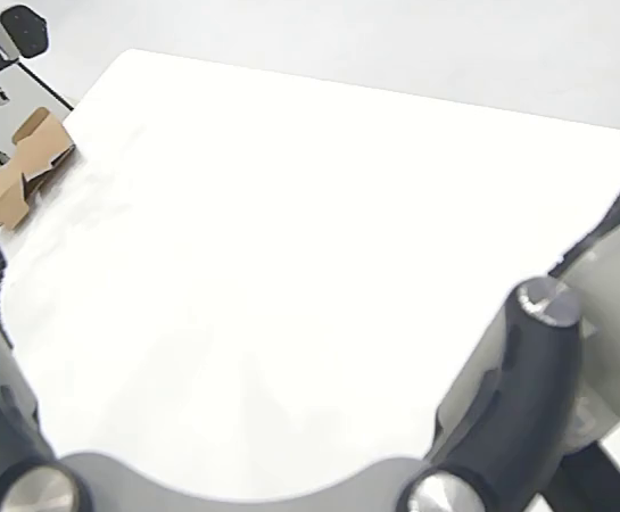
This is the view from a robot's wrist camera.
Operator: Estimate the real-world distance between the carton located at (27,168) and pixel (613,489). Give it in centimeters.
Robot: Looks like 73.1 cm.
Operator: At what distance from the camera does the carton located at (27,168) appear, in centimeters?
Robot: Approximately 67.5 cm.
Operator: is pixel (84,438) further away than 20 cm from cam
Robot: yep
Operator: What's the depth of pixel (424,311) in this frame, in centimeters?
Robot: Somewhere near 31.6 cm.
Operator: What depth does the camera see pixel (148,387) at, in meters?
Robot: It's about 0.414 m away.
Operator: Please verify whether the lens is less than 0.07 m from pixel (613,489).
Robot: nope
